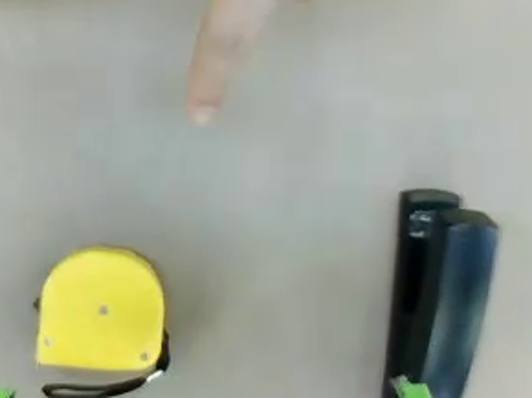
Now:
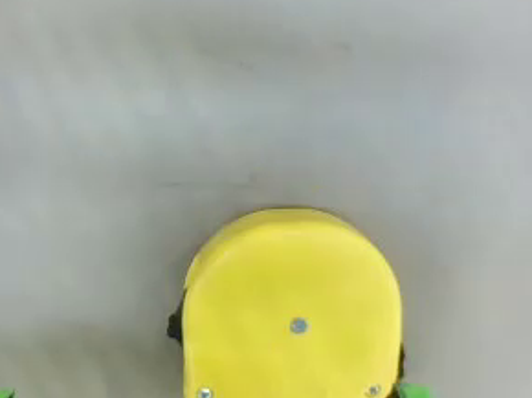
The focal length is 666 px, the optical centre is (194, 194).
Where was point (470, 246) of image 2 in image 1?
[221, 285]
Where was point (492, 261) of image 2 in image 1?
[235, 296]
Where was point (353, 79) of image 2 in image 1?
[157, 178]
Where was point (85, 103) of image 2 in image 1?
[7, 172]
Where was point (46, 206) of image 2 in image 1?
out of view
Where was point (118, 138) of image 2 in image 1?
[22, 194]
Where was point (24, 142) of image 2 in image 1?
out of view
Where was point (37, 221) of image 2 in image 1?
out of view
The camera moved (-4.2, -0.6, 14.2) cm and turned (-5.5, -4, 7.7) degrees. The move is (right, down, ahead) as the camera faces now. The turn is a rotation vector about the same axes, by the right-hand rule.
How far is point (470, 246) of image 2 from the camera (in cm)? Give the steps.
Match in image 1: (221, 285)
Lens distortion: too large to triangulate
Estimated depth ≈ 18.6 cm
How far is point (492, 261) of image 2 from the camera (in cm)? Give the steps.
Match in image 1: (235, 296)
Lens distortion: too large to triangulate
Estimated depth ≈ 18.7 cm
